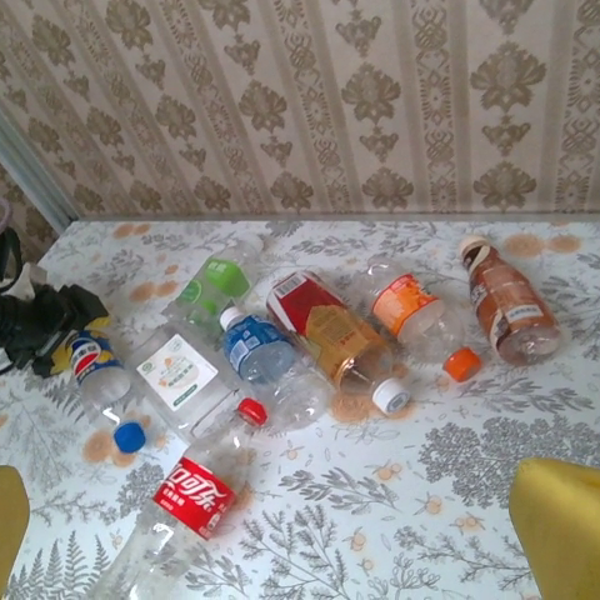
Along the gripper's axis, how far is the red cap located at (251, 409) ahead of the jaws in cm? About 31 centimetres
In the left-right direction, how far is the red cap located at (251, 409) from the fingers in cm? Left: 1 centimetre
